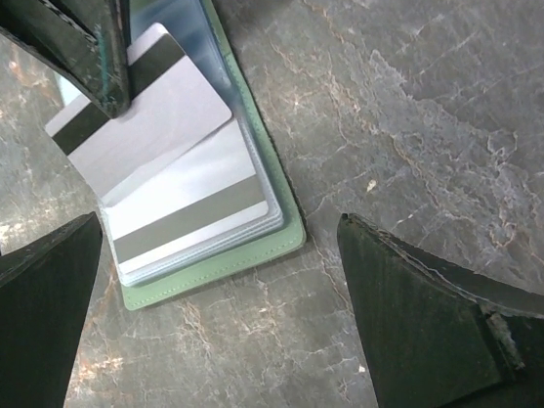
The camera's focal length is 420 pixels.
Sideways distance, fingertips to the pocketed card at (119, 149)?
Left by 50 mm
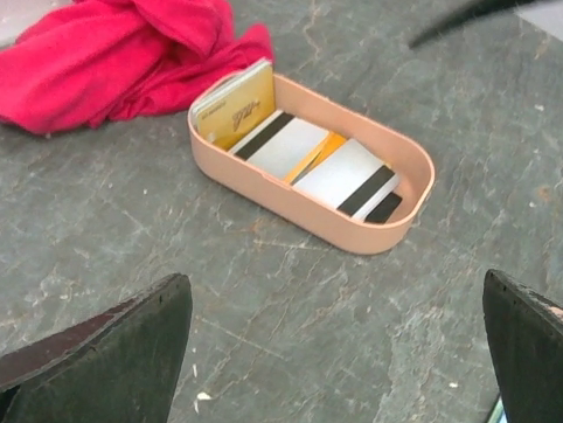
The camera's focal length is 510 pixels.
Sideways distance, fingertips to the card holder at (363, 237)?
Right by 18 mm
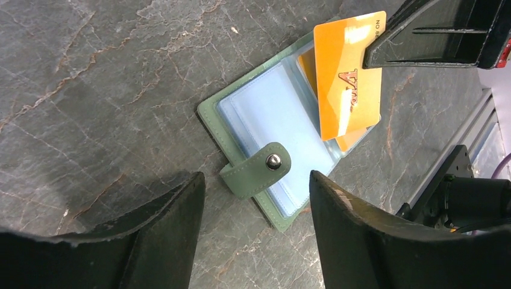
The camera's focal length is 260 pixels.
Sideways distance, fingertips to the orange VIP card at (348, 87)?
Right by 68 mm
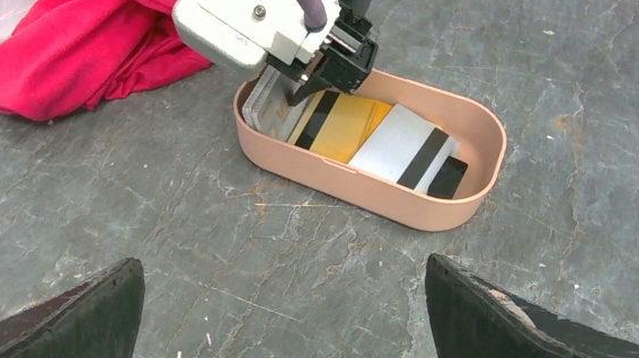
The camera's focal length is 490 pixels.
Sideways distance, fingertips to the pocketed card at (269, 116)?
Left by 11 mm
